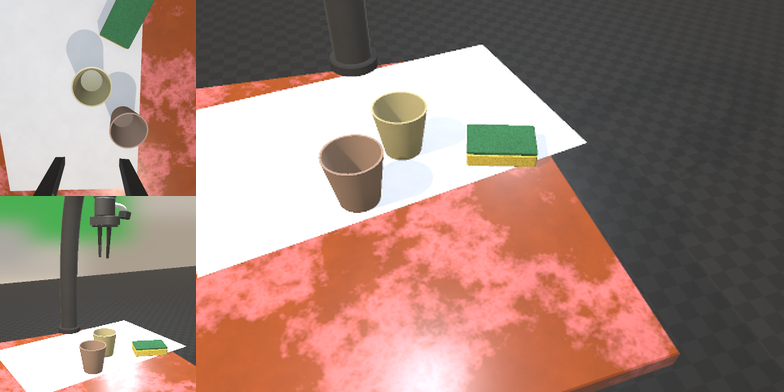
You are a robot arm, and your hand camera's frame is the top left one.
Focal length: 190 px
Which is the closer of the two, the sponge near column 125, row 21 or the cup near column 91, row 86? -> The sponge is closest.
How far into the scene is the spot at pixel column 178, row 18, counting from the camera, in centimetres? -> Close to 42.5 centimetres.
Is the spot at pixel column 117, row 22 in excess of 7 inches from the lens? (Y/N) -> Y
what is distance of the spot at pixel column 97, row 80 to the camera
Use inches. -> The spot at pixel column 97, row 80 sits about 17.7 inches away.
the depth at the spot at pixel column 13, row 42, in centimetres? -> 42.4 centimetres, roughly.
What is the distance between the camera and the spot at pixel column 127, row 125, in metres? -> It's 0.483 metres away.
